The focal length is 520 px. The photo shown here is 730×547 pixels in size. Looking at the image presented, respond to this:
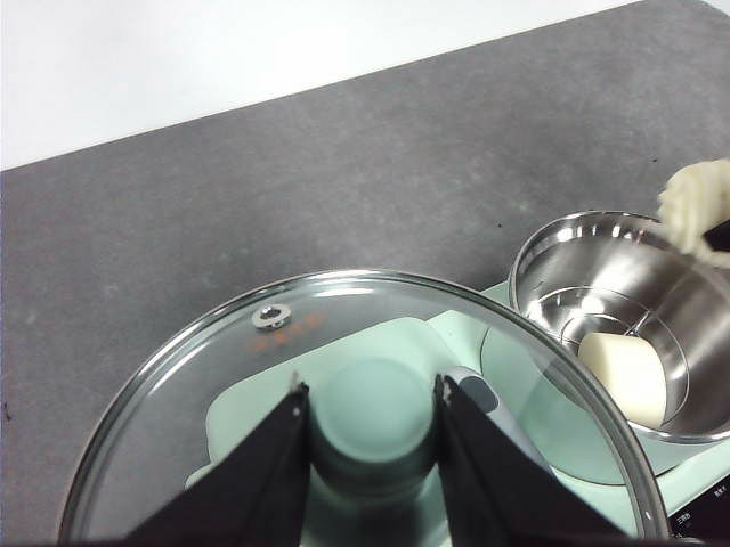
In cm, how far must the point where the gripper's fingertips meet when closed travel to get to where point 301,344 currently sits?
4.8

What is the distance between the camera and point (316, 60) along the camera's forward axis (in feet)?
2.03

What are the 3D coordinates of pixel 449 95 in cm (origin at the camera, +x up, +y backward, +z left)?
(22.2, -64.4, -9.5)

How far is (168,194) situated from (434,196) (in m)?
0.27

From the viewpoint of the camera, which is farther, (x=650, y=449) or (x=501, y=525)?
(x=650, y=449)

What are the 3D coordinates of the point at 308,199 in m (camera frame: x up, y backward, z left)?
(0.076, -0.531, 0.067)

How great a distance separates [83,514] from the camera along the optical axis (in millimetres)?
137

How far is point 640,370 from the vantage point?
12.04 inches

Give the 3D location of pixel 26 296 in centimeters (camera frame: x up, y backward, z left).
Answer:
(-2.0, -44.8, 29.9)

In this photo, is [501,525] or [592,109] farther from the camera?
[592,109]

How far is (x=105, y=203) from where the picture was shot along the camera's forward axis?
0.52 metres

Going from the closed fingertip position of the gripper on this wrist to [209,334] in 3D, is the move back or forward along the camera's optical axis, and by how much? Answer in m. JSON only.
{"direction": "forward", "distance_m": 0.036}

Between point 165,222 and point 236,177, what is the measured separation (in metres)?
0.09

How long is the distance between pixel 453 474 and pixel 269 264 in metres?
0.40

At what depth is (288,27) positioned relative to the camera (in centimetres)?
57.3

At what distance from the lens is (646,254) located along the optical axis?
1.184 feet

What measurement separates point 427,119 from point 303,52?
16.2 cm

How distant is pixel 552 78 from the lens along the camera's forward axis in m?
0.68

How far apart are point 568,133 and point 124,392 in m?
0.58

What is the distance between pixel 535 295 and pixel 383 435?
0.29 metres

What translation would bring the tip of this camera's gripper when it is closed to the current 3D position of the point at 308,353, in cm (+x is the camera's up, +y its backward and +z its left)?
(0.1, -3.8, 2.1)

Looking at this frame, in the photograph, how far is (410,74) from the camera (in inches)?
26.21

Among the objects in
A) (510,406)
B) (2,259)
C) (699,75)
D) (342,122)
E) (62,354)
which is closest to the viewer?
(510,406)

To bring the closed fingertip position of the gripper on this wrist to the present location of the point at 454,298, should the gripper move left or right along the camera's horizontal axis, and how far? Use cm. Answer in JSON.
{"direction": "right", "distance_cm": 2.9}

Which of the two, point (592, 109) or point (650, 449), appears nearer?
point (650, 449)

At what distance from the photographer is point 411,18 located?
638 mm

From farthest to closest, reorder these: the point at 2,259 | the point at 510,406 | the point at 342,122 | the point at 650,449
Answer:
the point at 342,122 > the point at 2,259 > the point at 650,449 > the point at 510,406
